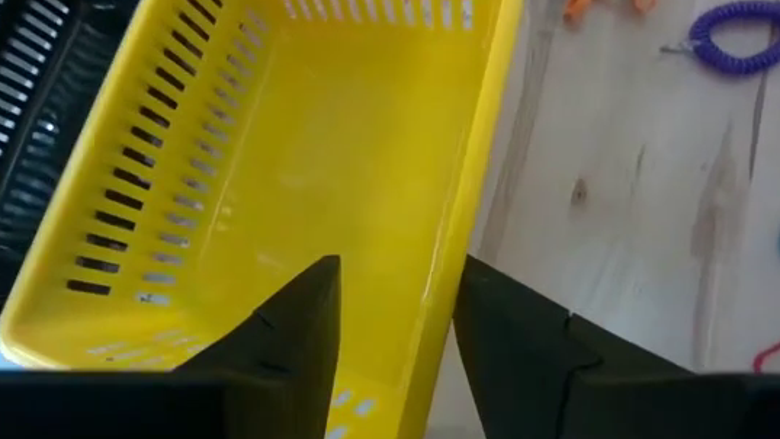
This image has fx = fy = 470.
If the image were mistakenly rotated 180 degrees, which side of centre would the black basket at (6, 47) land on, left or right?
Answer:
right
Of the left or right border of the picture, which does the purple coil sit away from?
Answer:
left
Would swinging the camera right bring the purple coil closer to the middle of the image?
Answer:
yes
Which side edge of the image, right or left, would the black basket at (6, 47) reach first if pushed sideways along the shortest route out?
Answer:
left
